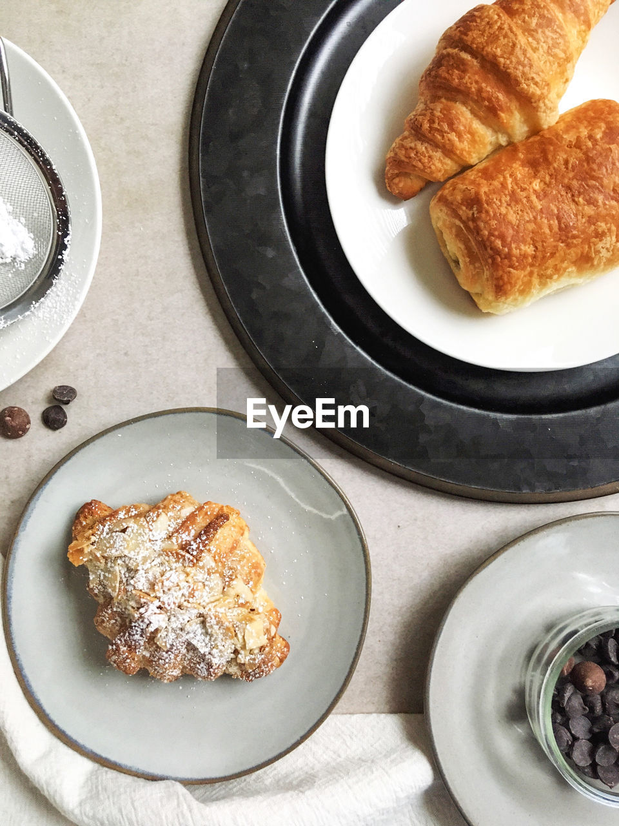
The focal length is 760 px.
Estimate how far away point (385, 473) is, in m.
0.41
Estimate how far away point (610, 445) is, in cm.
41.0
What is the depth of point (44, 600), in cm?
40.3
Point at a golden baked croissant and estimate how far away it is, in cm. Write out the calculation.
Position in the image: (178, 590)
Edge pixels: (79, 510), (276, 667)
Span in pixels = √((276 − 79)² + (667 − 510)²) = 252 px
Actual span ≈ 12.5 cm
Depth = focal length × actual span ÷ span in pixels = 760 × 12.5 ÷ 252 = 37.7 cm
